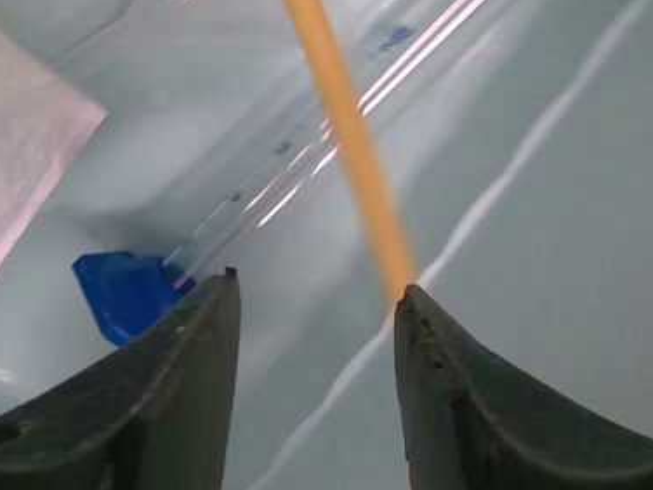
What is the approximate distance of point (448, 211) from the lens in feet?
0.774

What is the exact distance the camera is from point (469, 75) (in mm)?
231

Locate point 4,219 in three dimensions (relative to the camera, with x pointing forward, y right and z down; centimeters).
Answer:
(22.0, -9.5, -0.8)

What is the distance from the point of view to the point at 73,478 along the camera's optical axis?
2.13 inches

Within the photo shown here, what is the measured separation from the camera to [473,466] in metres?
0.072

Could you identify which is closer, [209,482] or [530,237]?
[209,482]

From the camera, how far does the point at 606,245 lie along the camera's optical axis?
17.2 centimetres

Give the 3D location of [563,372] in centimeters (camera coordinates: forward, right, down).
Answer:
(16.5, 5.1, 2.8)

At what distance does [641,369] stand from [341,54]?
126mm

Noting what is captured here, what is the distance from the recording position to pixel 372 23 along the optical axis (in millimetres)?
223

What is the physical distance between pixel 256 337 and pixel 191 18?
0.112m

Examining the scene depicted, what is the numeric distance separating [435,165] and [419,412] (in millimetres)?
145

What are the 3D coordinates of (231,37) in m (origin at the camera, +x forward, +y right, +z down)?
(0.221, -0.028, -0.062)

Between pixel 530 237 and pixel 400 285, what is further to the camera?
pixel 400 285

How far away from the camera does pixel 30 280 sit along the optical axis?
249mm

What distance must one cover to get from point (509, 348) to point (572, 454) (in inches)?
4.80

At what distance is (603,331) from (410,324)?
63 millimetres

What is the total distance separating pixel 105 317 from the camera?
0.211 metres

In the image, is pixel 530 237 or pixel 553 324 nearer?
pixel 553 324

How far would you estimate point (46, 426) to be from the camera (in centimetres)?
7.5

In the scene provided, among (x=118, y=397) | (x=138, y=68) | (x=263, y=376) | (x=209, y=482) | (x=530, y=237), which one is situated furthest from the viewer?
(x=263, y=376)

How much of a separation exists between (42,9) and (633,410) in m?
0.183

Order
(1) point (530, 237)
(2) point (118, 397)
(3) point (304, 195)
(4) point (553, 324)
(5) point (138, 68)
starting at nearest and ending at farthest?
1. (2) point (118, 397)
2. (4) point (553, 324)
3. (1) point (530, 237)
4. (5) point (138, 68)
5. (3) point (304, 195)
